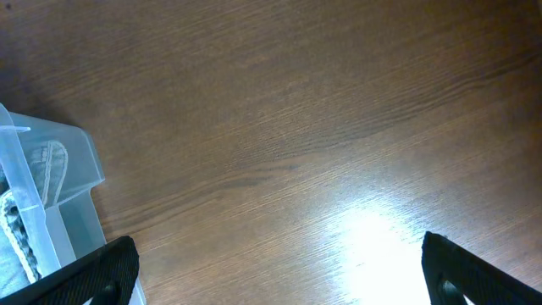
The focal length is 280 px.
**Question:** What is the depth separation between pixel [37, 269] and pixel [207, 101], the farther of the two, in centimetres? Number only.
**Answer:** 12.1

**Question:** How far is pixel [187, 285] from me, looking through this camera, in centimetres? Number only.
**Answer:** 33.2

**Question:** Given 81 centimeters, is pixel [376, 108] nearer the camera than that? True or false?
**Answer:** True.

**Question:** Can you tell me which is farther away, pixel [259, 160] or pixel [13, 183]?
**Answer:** pixel [259, 160]

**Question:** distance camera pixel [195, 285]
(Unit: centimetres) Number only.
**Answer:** 33.3

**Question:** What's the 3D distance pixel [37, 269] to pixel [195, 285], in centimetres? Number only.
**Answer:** 17.2

